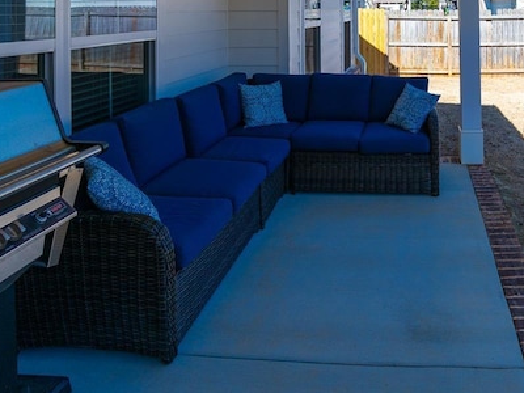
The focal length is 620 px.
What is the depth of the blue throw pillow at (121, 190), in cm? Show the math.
Endpoints: (86, 160), (161, 221)
Actual size ≈ 40.2 cm
Size in the image = √((161 - 86)² + (221 - 160)²) = 97 px
Depth = focal length × actual size / size in the image = 620 × 40.2 / 97 = 256.9 cm
